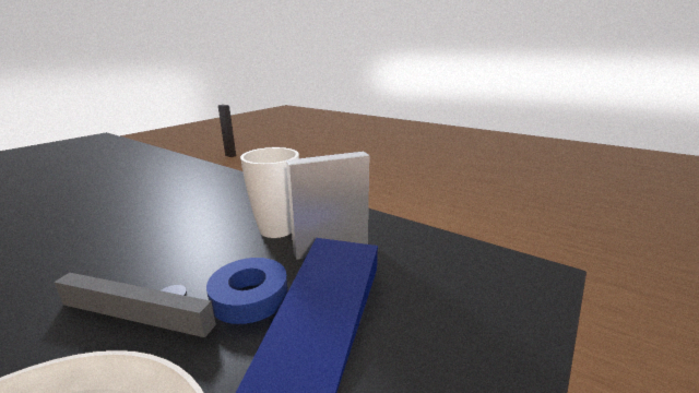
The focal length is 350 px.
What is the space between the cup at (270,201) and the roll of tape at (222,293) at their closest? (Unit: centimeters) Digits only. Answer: 6.5
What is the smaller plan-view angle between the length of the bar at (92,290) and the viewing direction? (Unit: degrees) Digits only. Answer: 74
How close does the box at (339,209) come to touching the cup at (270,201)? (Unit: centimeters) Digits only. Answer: 2.9
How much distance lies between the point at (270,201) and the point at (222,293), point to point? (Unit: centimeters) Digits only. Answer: 12.0
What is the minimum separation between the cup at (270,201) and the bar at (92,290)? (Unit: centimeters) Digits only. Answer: 13.1
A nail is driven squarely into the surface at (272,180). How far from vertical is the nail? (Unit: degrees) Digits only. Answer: 87
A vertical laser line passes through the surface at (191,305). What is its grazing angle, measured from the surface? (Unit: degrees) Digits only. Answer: 88
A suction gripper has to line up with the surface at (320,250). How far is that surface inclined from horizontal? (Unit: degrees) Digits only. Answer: 9
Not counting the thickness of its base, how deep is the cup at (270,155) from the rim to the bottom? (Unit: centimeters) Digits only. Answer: 9.0
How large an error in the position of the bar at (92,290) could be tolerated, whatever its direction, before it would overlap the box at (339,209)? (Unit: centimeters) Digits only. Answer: 10.5
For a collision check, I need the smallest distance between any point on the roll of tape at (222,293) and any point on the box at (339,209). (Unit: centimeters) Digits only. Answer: 3.3
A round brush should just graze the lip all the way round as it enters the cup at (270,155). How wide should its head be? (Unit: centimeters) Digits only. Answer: 5.7
